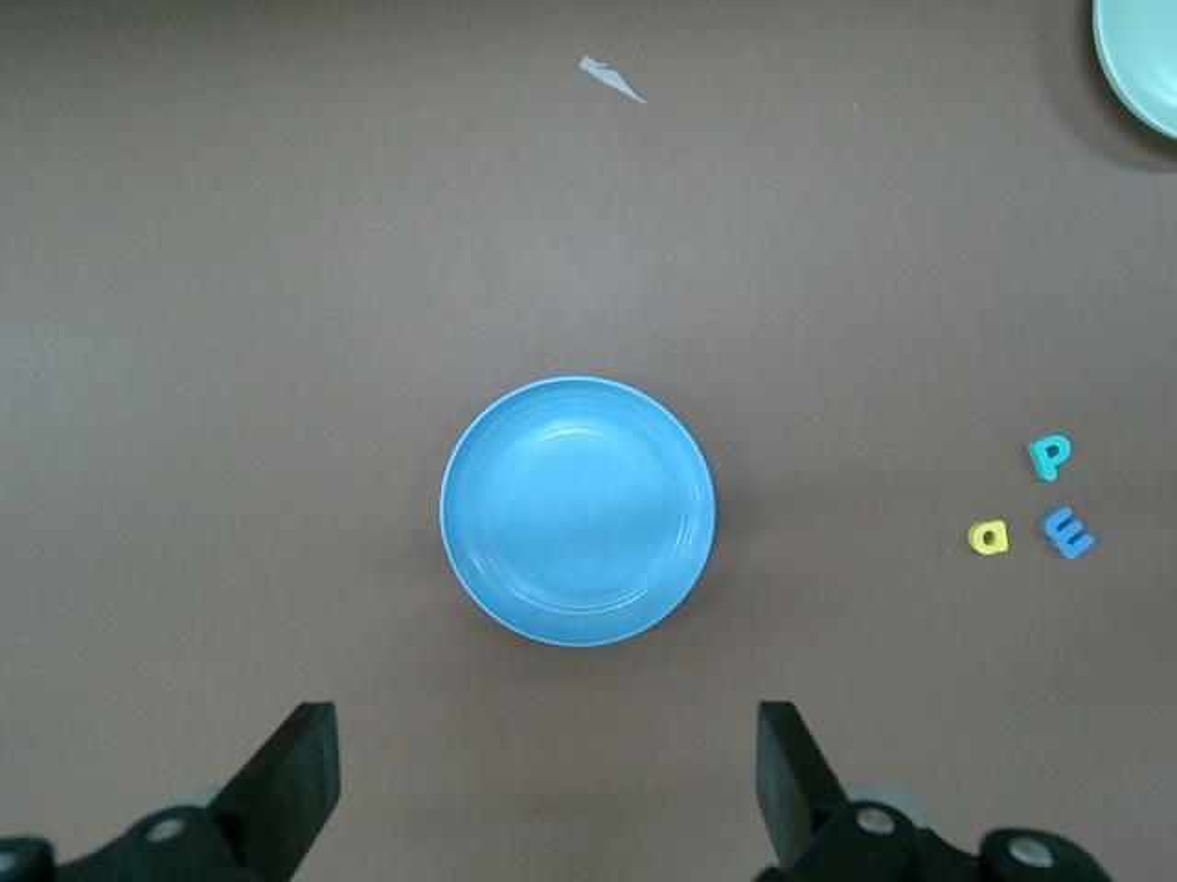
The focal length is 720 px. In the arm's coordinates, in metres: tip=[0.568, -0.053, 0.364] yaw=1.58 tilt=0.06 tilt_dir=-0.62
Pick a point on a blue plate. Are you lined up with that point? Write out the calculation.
Blue plate: at (578, 497)
Going straight down, the gripper lands at: (596, 467)
Error right in the picture ≈ -0.013 m
Error up in the picture ≈ -0.022 m
Picture right, in the arm's axes = (cos(yaw), sin(yaw)) = (cos(1.58), sin(1.58)) = (-0.009, 1.000)
Picture up, in the arm's axes = (-sin(yaw), cos(yaw)) = (-1.000, -0.009)
Move = error right · picture right + error up · picture up = -0.013 · (-0.009, 1.000) + (-0.022) · (-1.000, -0.009) = (0.022, -0.013) m
Target = tip + move = (0.568, -0.053) + (0.022, -0.013) = (0.590, -0.066) m
Length of the move = √(0.022² + (-0.013)²) = 0.026 m
Lined up (within 0.02 m)? 0.026 ≥ 0.02, so no
